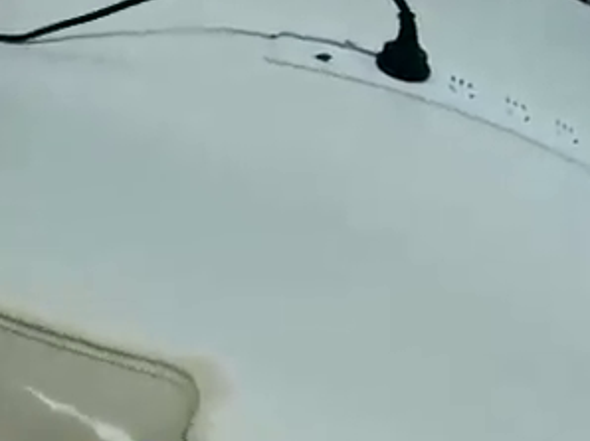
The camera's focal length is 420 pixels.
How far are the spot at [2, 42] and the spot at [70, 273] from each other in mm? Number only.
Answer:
312
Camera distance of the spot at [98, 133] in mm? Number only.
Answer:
210
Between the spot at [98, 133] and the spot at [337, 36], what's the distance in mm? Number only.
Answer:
188
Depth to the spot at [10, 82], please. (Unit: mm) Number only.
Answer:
253
